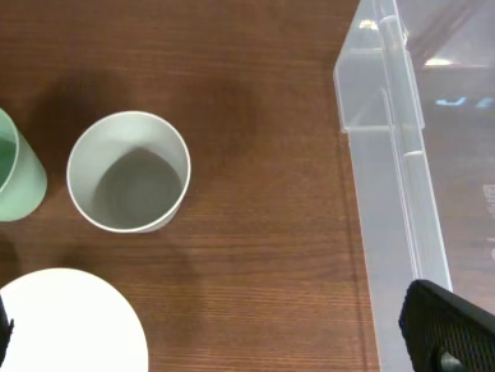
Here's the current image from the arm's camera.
Query: teleop check: sideways distance from claw to the container at (476, 67)?
Result: 245 mm right or so.
Query: teleop check: sideways distance from claw to the white cup at (129, 161)?
Result: 65 mm left or so.
Query: I'd like the distance from the camera to the container at (476, 67).
Result: Approximately 378 mm.
Query: Would the white cup at (129, 161) remain out ahead of the end effector after it moves 500 mm forward?
Result: Nope
